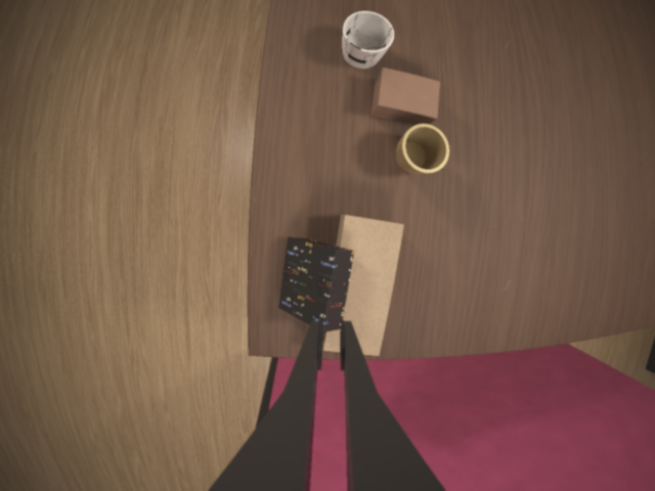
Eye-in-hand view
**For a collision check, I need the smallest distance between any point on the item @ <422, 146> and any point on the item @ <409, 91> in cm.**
1.3 cm

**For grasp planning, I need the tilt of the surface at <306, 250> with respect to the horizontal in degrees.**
51 deg

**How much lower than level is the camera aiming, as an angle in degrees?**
83 deg

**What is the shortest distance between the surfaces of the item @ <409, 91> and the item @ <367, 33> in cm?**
1.4 cm

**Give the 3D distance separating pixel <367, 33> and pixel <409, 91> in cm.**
9.2 cm

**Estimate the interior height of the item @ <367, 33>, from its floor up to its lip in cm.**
4.1 cm

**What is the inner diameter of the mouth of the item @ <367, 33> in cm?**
4.8 cm

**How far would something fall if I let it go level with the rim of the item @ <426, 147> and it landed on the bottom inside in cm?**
4.5 cm

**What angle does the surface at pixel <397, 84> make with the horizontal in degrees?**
0 deg

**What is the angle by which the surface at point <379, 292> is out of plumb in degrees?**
90 deg

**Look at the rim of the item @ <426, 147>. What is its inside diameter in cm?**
4.2 cm

